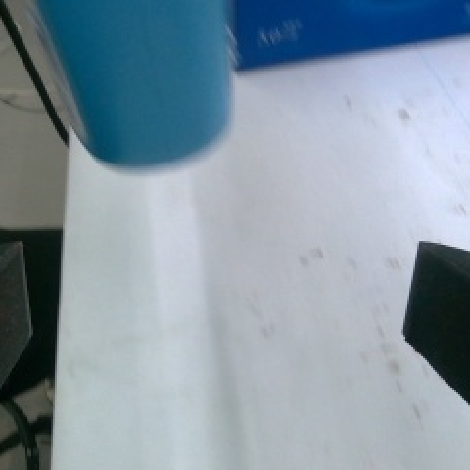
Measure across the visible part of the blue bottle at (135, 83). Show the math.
True size ≈ 3.5 cm
Opposite edges: (65, 83), (228, 83)
Apparent size = 228 - 65 = 163 px
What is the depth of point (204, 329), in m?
0.248
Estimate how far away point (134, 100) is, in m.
0.086
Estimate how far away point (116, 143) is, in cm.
9.5
